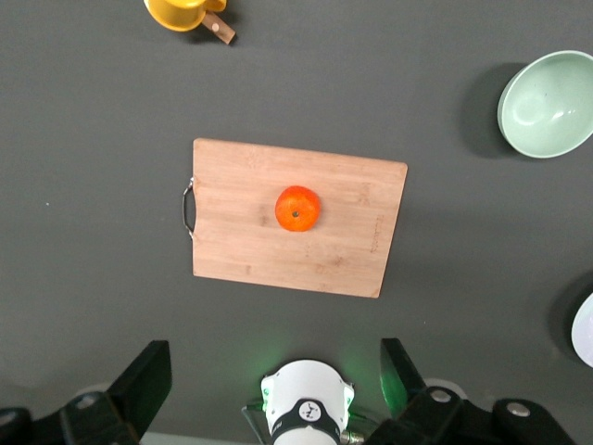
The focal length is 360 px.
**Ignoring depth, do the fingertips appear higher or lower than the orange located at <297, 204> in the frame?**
The fingertips are lower in the frame.

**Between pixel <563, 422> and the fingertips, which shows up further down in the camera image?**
Pixel <563, 422> is further down in the camera image.

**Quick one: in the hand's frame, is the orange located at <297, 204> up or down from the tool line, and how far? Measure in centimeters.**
The up/down move of the end effector in its own frame that lines it up with the orange located at <297, 204> is 6.2 cm up.

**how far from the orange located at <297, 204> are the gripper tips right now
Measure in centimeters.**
Distance from the claw tips to the orange located at <297, 204> is estimated at 36.5 cm.

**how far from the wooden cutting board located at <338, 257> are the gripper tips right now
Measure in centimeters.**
Distance from the claw tips to the wooden cutting board located at <338, 257> is estimated at 45.0 cm.

